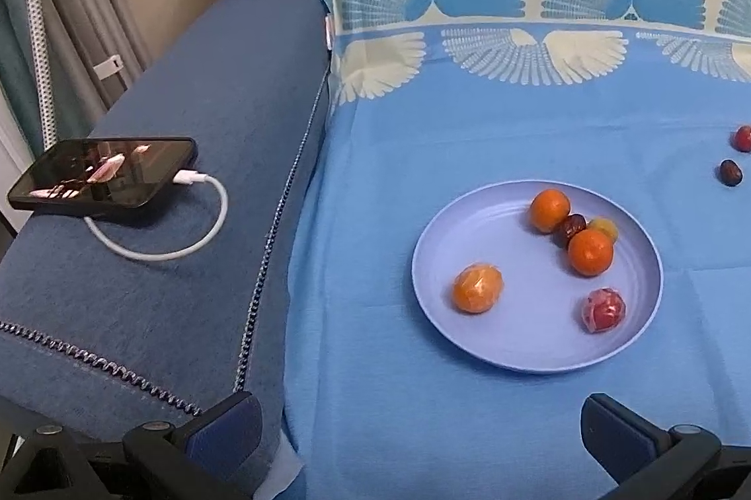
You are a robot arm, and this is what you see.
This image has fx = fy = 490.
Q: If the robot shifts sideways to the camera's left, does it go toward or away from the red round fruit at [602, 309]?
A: away from
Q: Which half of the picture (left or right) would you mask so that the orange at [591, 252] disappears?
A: right
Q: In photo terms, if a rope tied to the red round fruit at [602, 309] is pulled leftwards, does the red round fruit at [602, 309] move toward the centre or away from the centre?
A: toward the centre
